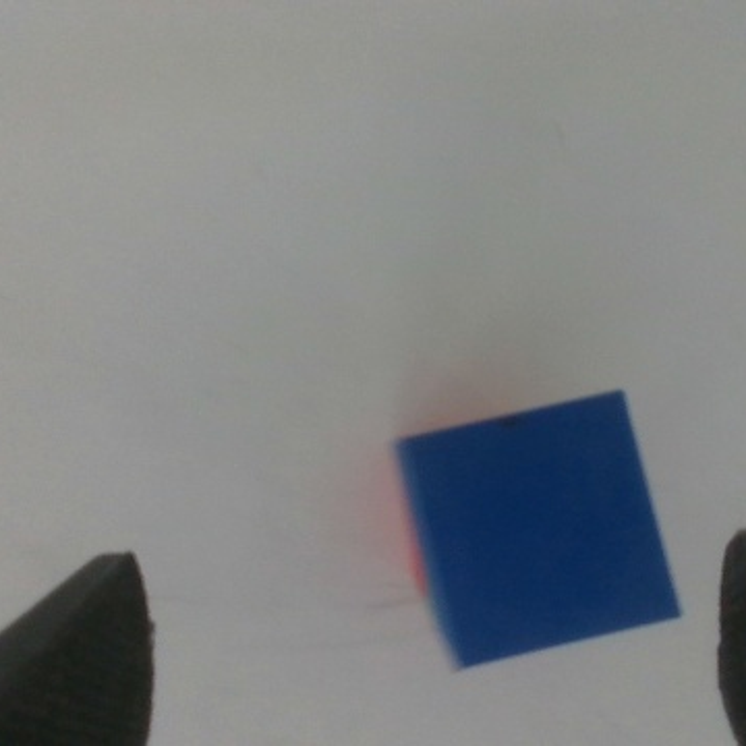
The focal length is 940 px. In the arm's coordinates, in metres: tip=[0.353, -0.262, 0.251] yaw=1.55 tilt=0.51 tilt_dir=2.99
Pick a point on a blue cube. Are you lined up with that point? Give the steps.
Blue cube: pixel (537, 535)
Going straight down, the gripper lands at: (396, 532)
Gap right in the picture ≈ 0.030 m
Gap up in the picture ≈ 0.003 m
Picture right, in the arm's axes = (cos(yaw), sin(yaw)) = (cos(1.55), sin(1.55)) = (0.021, 1.000)
Picture up, in the arm's axes = (-sin(yaw), cos(yaw)) = (-1.000, 0.021)
Move = gap right · picture right + gap up · picture up = 0.030 · (0.021, 1.000) + 0.003 · (-1.000, 0.021) = (-0.002, 0.030) m
Goal = tip + move = (0.353, -0.262) + (-0.002, 0.030) = (0.351, -0.232) m
Length of the move = √((-0.002)² + 0.030²) = 0.030 m
Lined up (within 0.02 m)? 0.030 ≥ 0.02, so no
